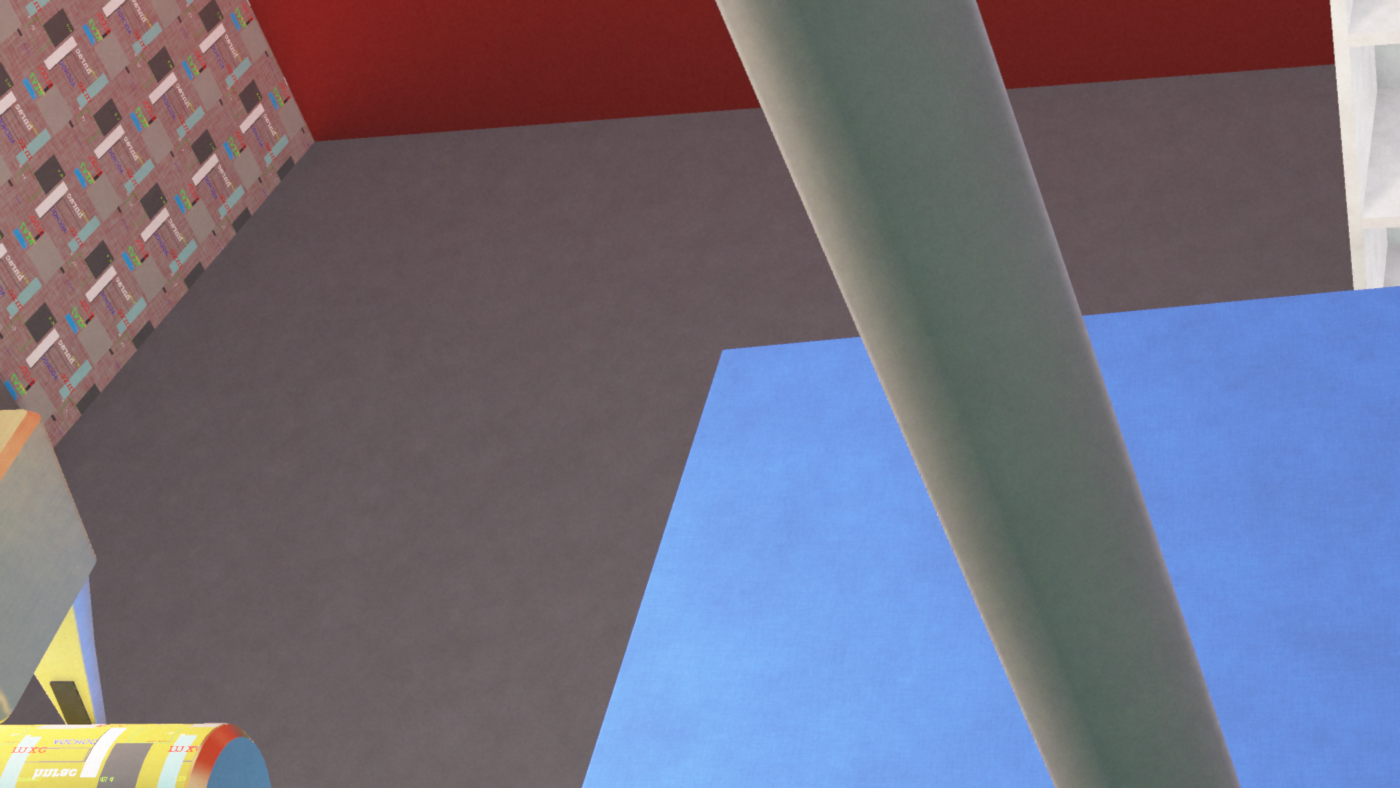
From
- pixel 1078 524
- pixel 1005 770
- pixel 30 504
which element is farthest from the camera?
pixel 1005 770

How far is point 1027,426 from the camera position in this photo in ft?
1.43

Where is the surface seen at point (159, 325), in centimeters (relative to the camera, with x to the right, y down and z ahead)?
(-95.0, -12.0, 319.0)

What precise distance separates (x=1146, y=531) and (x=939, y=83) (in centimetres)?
15.4

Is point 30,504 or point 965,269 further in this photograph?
point 30,504

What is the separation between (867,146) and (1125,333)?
2.443ft

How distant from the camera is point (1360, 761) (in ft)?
2.68

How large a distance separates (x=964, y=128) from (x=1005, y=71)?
2.67m

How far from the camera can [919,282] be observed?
411 mm

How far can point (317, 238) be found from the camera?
3.28 metres

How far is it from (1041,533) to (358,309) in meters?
2.67

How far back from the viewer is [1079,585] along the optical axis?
468mm

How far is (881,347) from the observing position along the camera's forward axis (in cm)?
43.4

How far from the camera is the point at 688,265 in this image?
285.8 cm

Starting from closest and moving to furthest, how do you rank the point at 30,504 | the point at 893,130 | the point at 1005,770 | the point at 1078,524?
the point at 893,130 < the point at 1078,524 < the point at 30,504 < the point at 1005,770

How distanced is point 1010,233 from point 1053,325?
0.03 metres

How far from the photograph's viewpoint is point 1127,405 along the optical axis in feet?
3.44

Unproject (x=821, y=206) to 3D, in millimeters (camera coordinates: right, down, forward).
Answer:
(27, -42, 410)

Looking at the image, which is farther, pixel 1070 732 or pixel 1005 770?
pixel 1005 770

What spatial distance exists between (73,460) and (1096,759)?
265.7cm

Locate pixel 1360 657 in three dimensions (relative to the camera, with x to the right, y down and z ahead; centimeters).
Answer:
(31.4, 12.5, 86.2)

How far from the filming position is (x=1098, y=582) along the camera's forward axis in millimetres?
469
